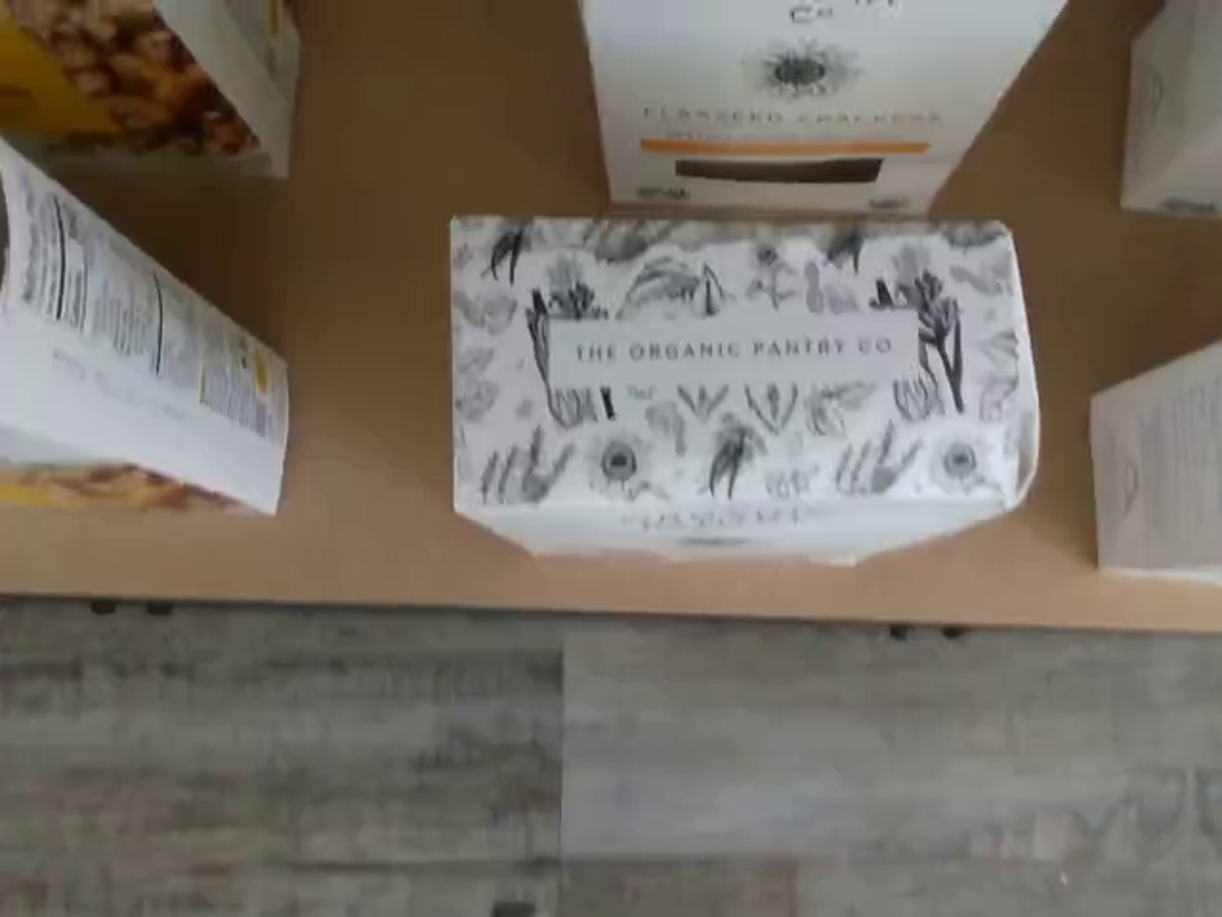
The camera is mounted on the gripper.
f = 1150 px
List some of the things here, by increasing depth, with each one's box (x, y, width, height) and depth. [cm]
- white box: [451, 218, 588, 344], 23.9 cm
- white box: [0, 141, 288, 373], 28.6 cm
- white box: [582, 0, 482, 212], 34.3 cm
- white box: [1090, 344, 132, 239], 37.0 cm
- white box: [1123, 0, 99, 216], 39.1 cm

